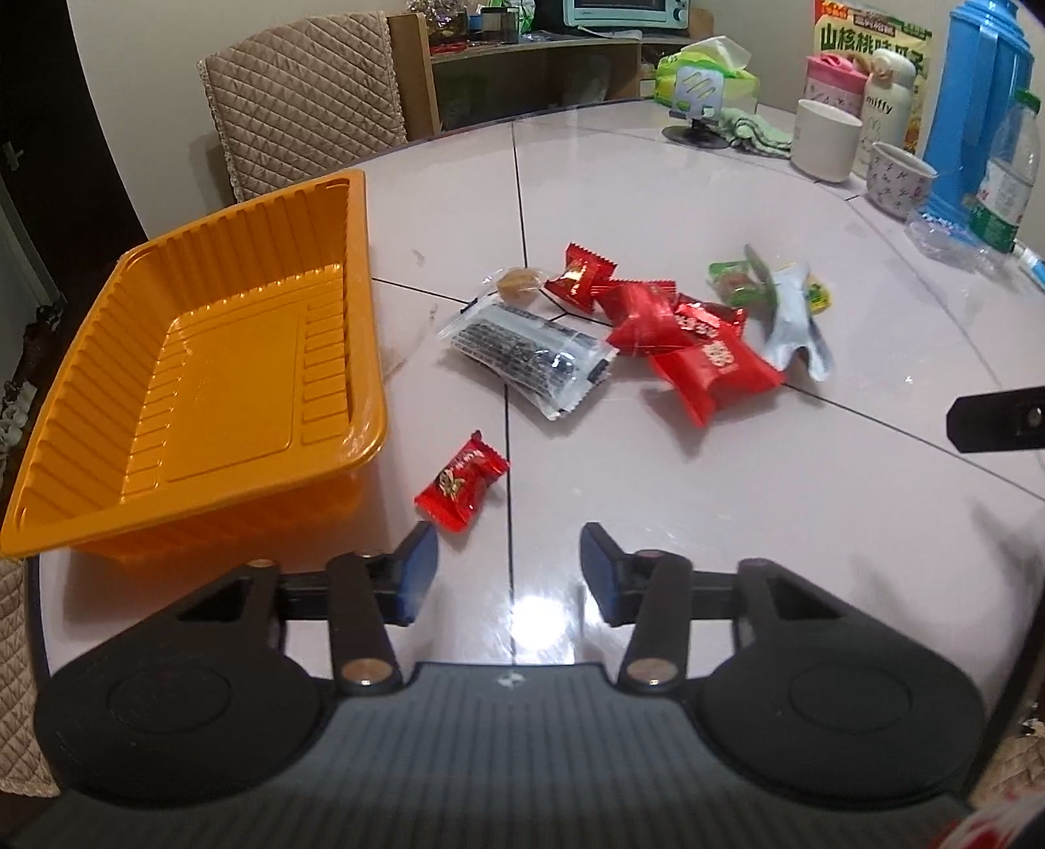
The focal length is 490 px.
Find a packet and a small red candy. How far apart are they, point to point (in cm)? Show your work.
Packet: at (553, 364), depth ≈ 23.8 cm
Small red candy: at (451, 499), depth ≈ 20.2 cm
Difference in the image plane ≈ 7.6 cm
Depth difference = 23.8 − 20.2 = 3.6 cm
Distance = √(difference in the image plane² + depth difference²) = √(7.6² + 3.6²) = 8.4 cm
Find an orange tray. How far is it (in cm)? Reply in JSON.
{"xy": [215, 402], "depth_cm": 26.6}
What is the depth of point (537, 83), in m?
1.284
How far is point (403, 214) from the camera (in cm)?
40.4
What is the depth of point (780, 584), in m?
0.079
